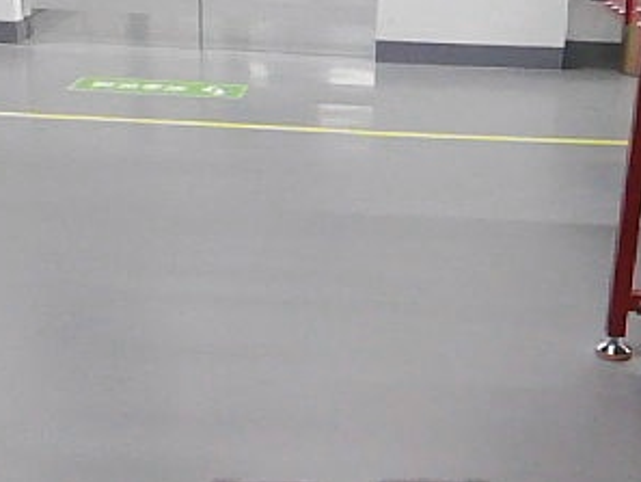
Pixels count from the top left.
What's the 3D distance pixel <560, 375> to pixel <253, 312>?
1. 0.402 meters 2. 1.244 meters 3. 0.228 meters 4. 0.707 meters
4
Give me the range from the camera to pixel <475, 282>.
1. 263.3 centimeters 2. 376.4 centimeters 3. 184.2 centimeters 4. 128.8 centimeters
1
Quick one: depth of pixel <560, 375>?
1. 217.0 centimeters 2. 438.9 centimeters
1
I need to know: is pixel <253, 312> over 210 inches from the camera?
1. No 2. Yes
1
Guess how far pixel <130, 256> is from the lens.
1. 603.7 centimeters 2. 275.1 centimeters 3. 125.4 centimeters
2
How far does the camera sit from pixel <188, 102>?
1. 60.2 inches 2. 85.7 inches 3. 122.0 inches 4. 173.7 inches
4
